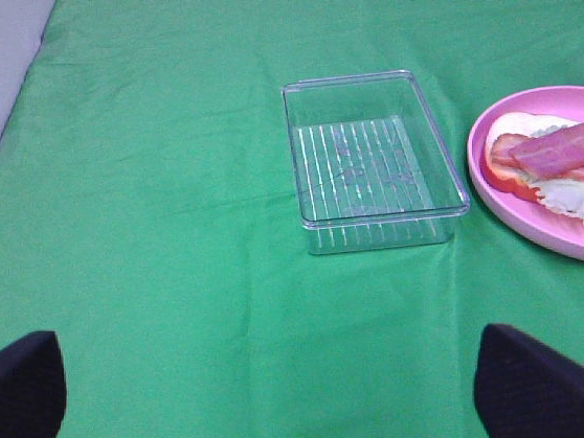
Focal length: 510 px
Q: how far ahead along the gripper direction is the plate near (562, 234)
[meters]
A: 0.294
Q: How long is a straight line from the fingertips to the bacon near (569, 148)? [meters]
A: 0.422
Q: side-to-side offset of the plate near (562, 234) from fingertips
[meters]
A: right by 0.246
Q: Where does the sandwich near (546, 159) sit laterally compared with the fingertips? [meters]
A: right by 0.244
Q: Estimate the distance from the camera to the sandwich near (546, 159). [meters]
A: 0.448
